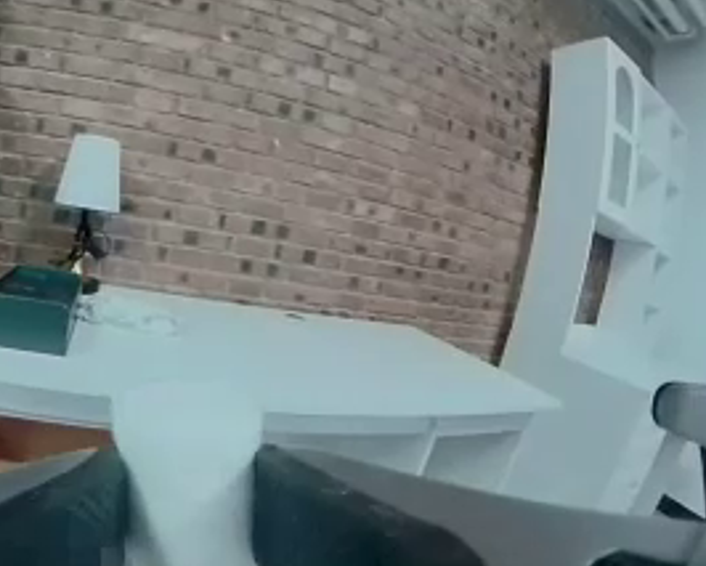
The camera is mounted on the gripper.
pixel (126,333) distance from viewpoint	66 cm
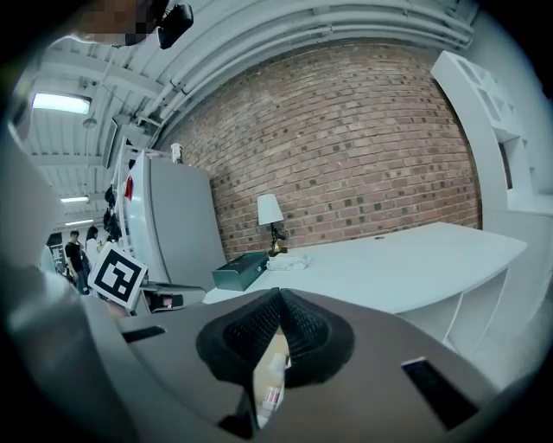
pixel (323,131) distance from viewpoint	79 cm
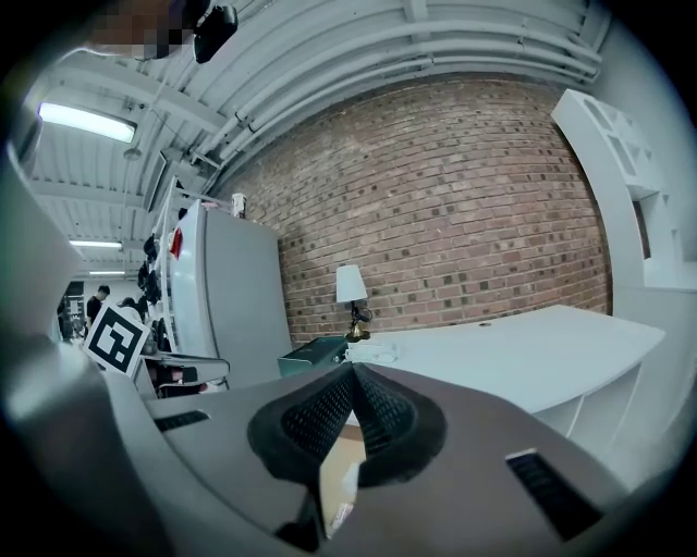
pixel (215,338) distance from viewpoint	61 cm
